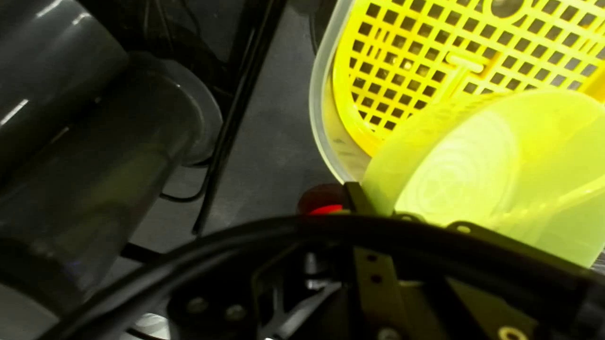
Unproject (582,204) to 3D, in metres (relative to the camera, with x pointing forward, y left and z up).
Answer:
(0.164, -0.132, -0.016)

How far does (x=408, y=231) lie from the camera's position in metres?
0.109

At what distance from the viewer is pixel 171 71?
0.195 meters

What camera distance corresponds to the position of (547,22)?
0.191m

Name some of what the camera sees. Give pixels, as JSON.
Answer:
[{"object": "clear bowl", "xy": [317, 104]}]

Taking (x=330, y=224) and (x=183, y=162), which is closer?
(x=330, y=224)

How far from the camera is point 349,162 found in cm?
22.0

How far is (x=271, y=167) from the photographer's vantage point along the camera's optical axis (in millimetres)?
302

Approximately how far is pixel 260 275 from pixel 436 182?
0.406 ft

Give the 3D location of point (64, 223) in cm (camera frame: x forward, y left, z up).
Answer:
(13.5, 9.3, -2.1)

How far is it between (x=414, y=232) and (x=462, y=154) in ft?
0.288

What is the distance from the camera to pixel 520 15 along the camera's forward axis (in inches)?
7.54

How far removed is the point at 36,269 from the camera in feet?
0.393

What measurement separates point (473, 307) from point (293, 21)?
19.8 centimetres

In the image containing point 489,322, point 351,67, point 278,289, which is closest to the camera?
point 489,322

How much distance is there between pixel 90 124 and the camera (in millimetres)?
168

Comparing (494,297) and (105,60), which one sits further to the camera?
(105,60)

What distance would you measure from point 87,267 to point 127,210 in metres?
0.032
